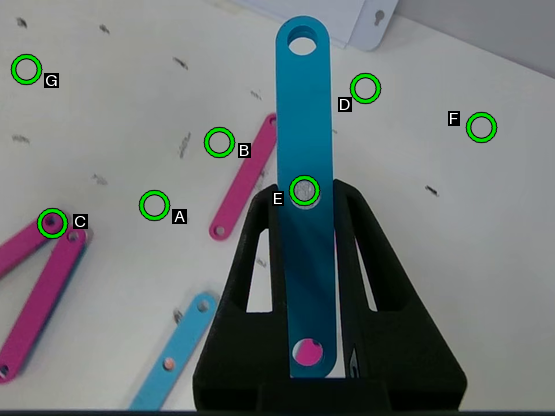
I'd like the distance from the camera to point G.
About 0.366 m.
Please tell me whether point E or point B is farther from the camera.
Point B sits farther back.
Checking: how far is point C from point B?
Just about 0.161 m.
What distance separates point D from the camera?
0.365 m, roughly.
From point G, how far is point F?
I'd say 0.443 m.
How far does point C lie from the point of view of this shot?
It's about 0.321 m away.
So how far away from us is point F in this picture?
Approximately 0.355 m.
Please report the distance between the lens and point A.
0.329 m, roughly.
